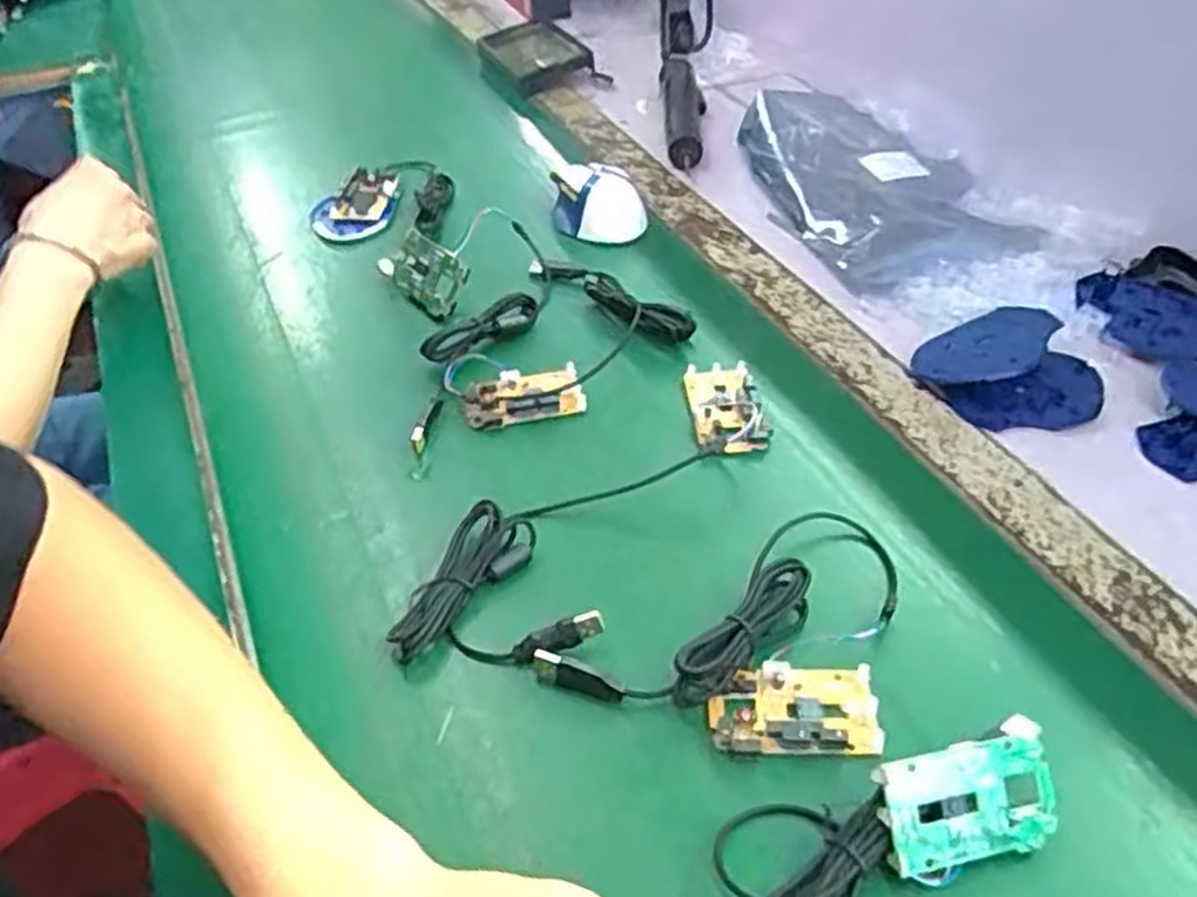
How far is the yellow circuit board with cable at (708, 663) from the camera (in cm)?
46.1
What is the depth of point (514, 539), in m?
0.51
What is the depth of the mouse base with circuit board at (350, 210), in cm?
79.3
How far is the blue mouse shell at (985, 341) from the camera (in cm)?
60.3
